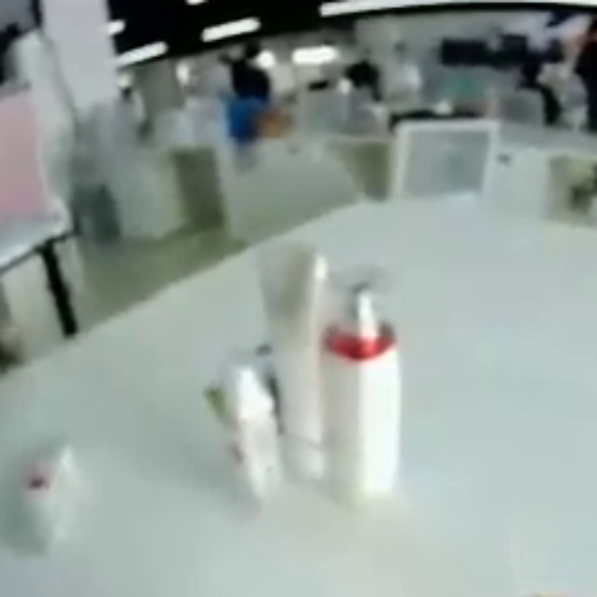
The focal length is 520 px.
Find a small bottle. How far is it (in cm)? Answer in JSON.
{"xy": [359, 342], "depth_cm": 31.2}
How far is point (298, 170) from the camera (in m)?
2.739
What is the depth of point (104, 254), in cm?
384.6
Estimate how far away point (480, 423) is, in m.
0.414
